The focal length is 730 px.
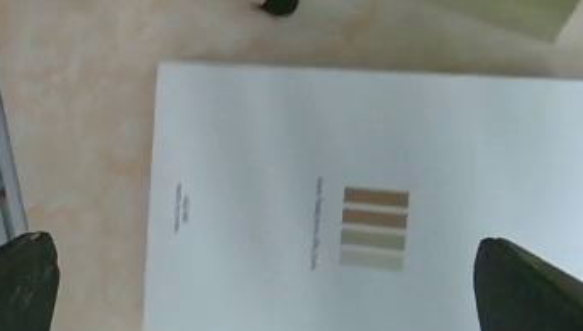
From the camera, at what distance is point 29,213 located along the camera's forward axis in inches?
17.88

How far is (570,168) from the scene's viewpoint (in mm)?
329

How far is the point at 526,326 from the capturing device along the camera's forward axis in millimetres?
121

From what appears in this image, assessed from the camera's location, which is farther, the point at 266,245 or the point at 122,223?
the point at 122,223

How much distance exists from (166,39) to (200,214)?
11.3cm

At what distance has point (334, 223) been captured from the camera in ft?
1.179

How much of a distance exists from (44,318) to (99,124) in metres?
0.309

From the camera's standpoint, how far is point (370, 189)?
35.5cm

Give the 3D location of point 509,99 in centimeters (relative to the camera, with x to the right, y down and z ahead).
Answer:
(9.8, -3.0, 33.6)

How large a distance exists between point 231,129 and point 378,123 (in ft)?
0.244

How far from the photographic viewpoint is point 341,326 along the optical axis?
36.0 cm

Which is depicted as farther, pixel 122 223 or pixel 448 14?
pixel 122 223

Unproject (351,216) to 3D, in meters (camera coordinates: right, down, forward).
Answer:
(0.029, 0.025, 0.357)

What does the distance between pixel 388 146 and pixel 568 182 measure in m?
0.081

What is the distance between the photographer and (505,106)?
33.6cm

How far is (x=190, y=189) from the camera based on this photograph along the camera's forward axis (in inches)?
14.87

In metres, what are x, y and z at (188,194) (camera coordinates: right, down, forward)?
(-0.053, 0.015, 0.378)

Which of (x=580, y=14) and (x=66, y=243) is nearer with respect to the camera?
(x=580, y=14)

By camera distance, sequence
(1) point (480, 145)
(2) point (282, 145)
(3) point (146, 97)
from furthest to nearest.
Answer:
1. (3) point (146, 97)
2. (2) point (282, 145)
3. (1) point (480, 145)

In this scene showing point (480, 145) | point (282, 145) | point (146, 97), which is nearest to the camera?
point (480, 145)

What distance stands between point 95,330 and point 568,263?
10.84 inches

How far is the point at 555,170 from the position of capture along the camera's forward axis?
1.086 ft
